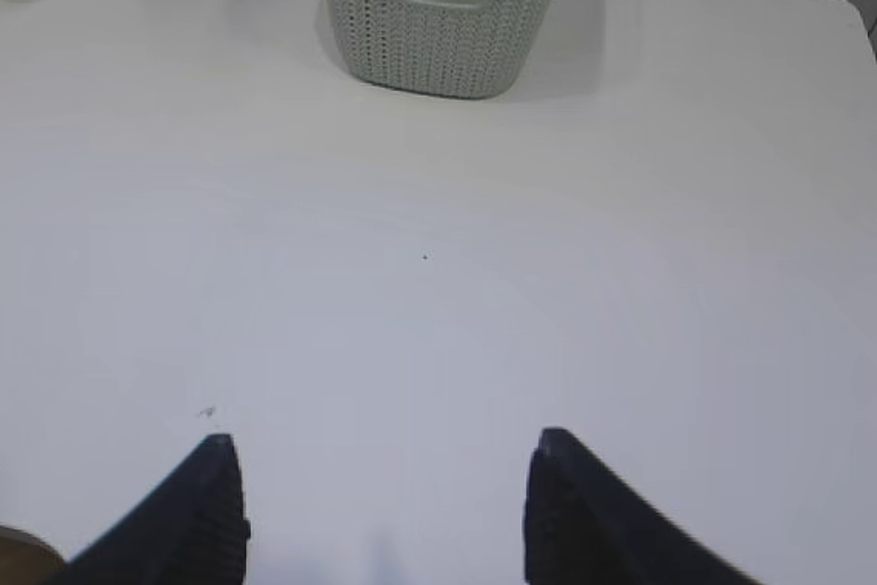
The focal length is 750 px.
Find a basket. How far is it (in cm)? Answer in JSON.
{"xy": [437, 23], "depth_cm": 46.7}
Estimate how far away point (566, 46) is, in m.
0.564
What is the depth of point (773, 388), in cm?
38.5
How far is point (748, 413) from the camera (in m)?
0.376
